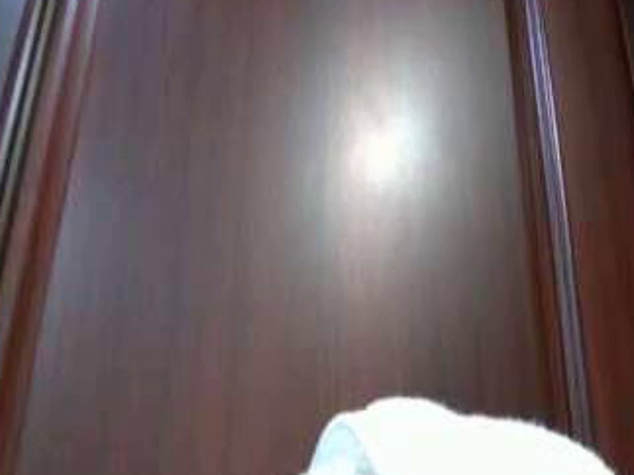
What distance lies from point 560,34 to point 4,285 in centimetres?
51.7

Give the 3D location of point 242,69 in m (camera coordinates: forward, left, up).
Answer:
(0.508, 0.053, 0.094)

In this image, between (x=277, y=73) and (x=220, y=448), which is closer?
(x=220, y=448)

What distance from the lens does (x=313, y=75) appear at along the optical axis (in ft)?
1.73

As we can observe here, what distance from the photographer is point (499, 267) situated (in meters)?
0.50

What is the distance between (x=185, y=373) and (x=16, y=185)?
5.16 inches

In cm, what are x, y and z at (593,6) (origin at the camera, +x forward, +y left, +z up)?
(67.0, -29.7, 18.7)

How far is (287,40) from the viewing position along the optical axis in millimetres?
534

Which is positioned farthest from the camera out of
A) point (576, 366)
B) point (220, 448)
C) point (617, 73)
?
point (617, 73)

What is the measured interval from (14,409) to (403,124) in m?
0.32

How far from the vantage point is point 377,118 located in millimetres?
527

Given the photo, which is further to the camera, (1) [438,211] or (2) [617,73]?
(2) [617,73]

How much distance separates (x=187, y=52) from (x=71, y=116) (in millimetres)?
91

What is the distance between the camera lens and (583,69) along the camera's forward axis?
0.62 meters

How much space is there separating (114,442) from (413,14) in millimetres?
377

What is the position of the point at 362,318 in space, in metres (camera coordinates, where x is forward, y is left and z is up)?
(0.450, -0.033, -0.042)

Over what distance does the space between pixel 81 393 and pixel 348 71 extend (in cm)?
27.8

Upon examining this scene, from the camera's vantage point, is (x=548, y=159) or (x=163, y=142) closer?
(x=163, y=142)

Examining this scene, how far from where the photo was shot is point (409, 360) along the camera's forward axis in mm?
447

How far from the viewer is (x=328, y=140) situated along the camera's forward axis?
50.5 cm

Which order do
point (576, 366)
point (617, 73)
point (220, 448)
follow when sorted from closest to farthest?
point (220, 448)
point (576, 366)
point (617, 73)

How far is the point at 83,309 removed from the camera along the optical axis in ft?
1.32

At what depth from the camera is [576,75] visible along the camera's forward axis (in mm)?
619
